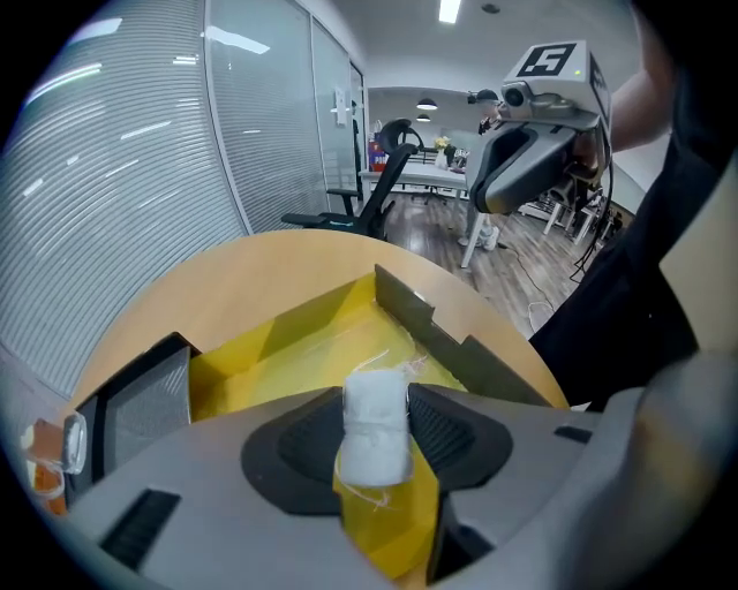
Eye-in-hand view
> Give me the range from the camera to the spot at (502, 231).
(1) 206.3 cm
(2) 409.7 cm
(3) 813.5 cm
1
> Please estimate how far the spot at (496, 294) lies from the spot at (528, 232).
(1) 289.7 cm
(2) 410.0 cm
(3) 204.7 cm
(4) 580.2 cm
3
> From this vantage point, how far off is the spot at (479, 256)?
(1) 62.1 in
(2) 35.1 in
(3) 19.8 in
1
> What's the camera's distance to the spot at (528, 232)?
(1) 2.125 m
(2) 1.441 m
1
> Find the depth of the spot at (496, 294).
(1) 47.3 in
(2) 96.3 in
1
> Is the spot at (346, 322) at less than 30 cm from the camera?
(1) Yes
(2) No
1
